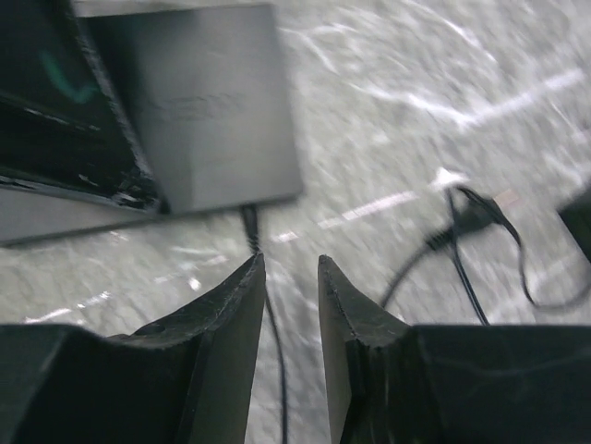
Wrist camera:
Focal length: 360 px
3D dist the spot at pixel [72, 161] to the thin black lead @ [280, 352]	6 inches
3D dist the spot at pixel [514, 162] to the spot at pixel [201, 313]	9 inches
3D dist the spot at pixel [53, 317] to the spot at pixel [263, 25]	7 inches
